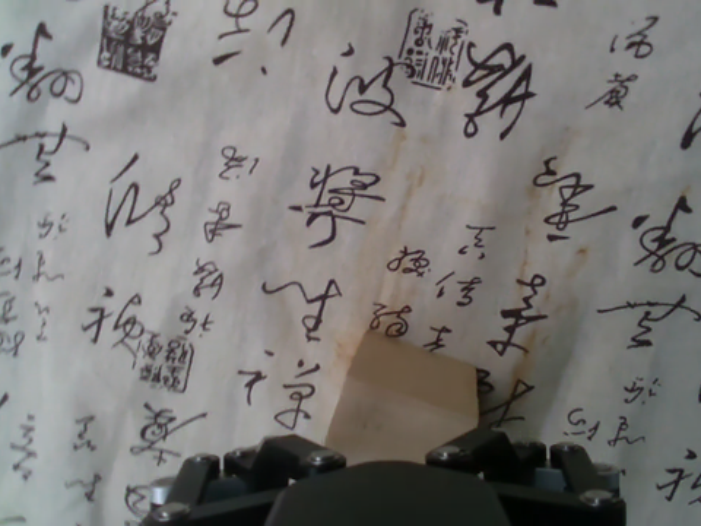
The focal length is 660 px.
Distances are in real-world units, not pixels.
Distance (the spot at <507, 69>, the spot at <418, 425>) = 0.158m
the spot at <371, 452> observed depth = 0.276m
viewer distance to the spot at <418, 425> = 0.271m
the spot at <66, 285> distance from viewpoint = 0.346m
distance camera to the spot at <457, 379> = 0.299m
distance from the spot at <457, 379> to the spot at <206, 382> = 0.131m
the spot at <539, 309> camera distance = 0.306m
